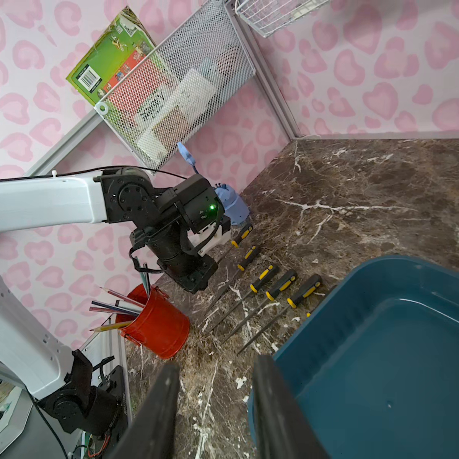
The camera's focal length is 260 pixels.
### Report fingertip-to-red cup near x=158, y=330 range. In cm, please. Digits only.
41.3

